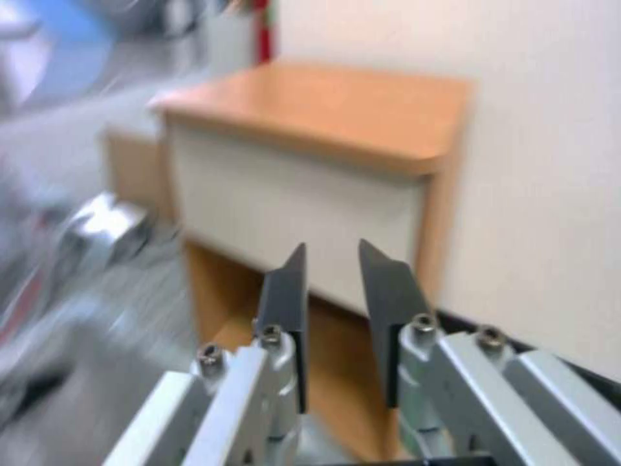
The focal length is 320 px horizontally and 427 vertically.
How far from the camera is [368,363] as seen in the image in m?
0.616

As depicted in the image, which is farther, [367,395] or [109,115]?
[109,115]

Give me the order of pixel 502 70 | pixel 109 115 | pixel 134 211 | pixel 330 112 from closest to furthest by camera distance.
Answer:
1. pixel 330 112
2. pixel 502 70
3. pixel 134 211
4. pixel 109 115

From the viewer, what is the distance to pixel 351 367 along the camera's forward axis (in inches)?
24.06

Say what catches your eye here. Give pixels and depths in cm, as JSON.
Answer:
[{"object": "table", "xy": [311, 110], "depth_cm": 40.9}]

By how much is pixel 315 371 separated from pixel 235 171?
1.102ft

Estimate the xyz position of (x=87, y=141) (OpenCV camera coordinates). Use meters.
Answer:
(-1.192, -0.372, 1.673)

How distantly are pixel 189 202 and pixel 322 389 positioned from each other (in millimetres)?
339

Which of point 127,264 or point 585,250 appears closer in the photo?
point 585,250

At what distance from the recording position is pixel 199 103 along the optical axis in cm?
43.2

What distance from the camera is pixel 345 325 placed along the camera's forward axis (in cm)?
68.3

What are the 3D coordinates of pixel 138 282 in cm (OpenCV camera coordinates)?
(-48.5, 10.2, 88.4)

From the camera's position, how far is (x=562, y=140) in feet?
1.759

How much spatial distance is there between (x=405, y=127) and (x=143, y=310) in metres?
0.749

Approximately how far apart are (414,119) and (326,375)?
1.272 ft

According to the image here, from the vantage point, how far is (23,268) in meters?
0.772

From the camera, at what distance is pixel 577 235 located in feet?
1.893

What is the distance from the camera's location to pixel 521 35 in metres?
0.511
